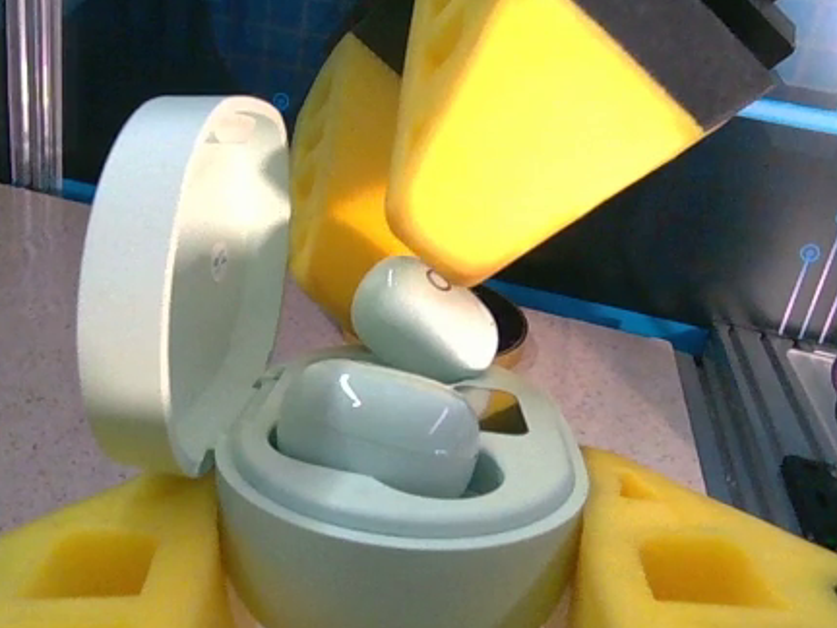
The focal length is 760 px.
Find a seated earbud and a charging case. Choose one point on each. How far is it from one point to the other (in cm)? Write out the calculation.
Seated earbud: pixel (357, 417), depth ≈ 7.2 cm
Charging case: pixel (382, 582), depth ≈ 6.3 cm
Gap across the image ≈ 1.2 cm
Depth gap = 7.2 − 6.3 = 0.9 cm
Straight-line distance = √(gap across the image² + depth gap²) = √(1.2² + 0.9²) = 1.5 cm
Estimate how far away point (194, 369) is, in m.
0.085
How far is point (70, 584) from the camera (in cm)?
6.7
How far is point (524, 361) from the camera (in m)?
0.604
